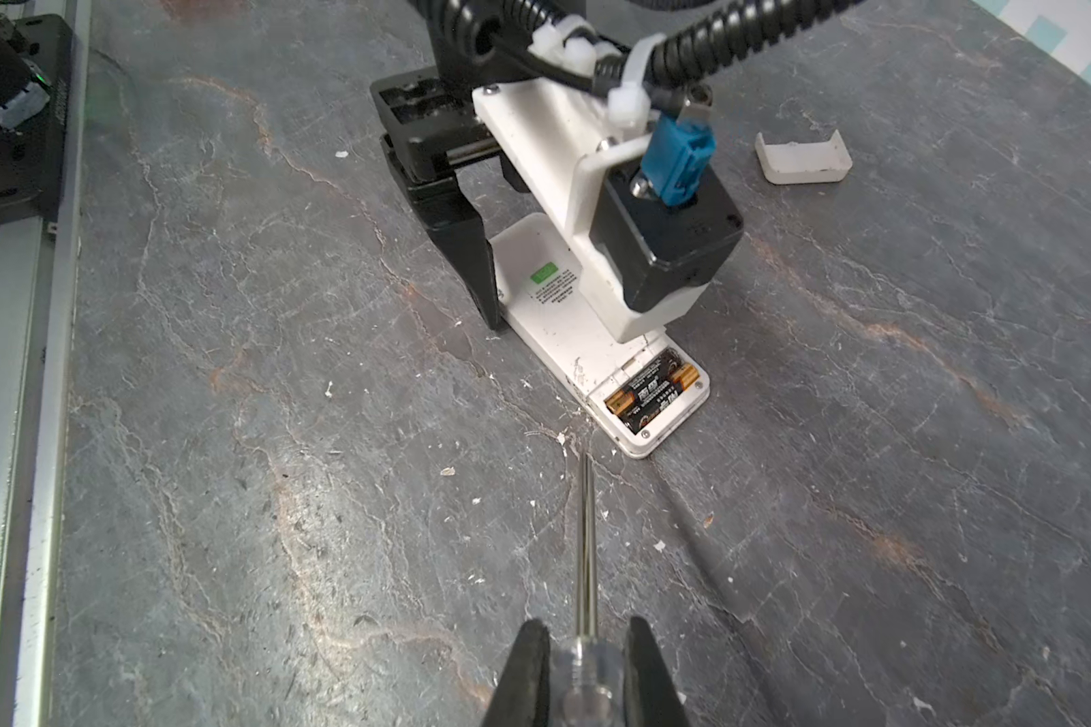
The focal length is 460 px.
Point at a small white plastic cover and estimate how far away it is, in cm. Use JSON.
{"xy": [794, 163], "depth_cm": 30.5}
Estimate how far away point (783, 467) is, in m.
0.219
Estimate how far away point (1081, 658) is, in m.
0.188
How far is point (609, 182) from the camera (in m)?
0.131
